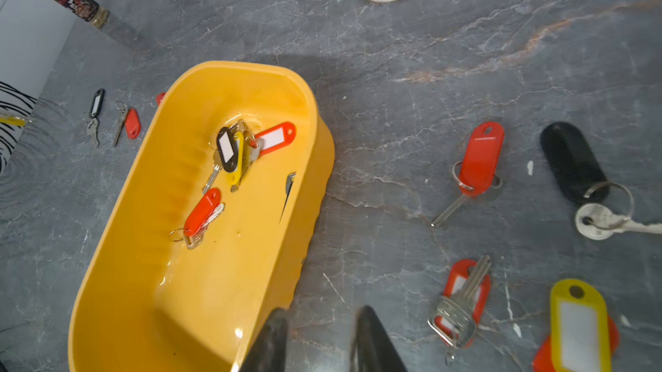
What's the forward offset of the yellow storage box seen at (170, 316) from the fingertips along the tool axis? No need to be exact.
I'd say 10 centimeters.
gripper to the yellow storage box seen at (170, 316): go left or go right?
Left.
